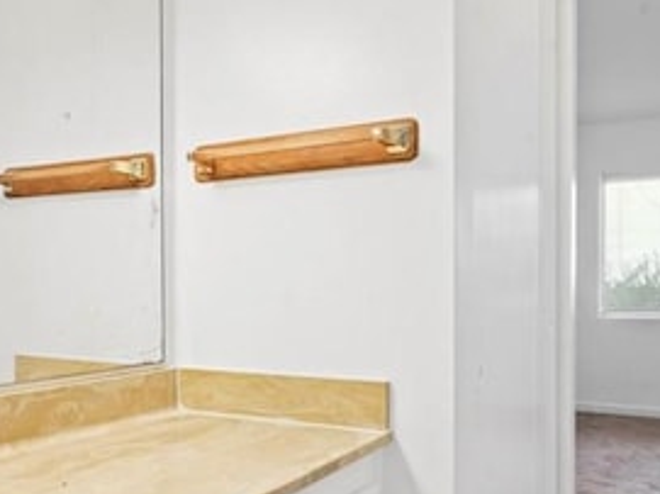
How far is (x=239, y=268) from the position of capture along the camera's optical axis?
1738 millimetres

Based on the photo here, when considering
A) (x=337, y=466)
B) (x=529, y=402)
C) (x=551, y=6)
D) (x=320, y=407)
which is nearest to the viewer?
(x=337, y=466)

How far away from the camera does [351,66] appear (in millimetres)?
1611

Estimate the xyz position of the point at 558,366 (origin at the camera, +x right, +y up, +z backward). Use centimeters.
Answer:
(82, -43, -276)

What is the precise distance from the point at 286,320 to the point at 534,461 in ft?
3.40

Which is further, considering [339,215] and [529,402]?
[529,402]

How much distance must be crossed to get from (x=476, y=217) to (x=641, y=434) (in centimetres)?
468

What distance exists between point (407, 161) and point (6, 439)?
956 millimetres

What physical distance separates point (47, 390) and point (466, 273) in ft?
2.91

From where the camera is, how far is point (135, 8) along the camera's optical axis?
176cm

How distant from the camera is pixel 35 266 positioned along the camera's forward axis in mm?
1530

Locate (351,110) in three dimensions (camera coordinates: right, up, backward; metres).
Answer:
(0.04, 0.29, -1.61)

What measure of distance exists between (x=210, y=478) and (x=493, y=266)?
0.88m

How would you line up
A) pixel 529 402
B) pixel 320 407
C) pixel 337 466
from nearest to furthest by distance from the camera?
1. pixel 337 466
2. pixel 320 407
3. pixel 529 402

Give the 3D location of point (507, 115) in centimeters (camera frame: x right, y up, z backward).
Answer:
(44, 33, -193)

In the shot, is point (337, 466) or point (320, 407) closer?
point (337, 466)

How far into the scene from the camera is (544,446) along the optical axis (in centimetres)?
255

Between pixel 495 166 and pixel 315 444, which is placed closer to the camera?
pixel 315 444

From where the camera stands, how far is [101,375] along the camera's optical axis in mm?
1619

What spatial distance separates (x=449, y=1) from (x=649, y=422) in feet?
18.1

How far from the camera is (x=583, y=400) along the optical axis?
671 cm

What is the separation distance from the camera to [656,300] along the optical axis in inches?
253

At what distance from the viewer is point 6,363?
144 cm
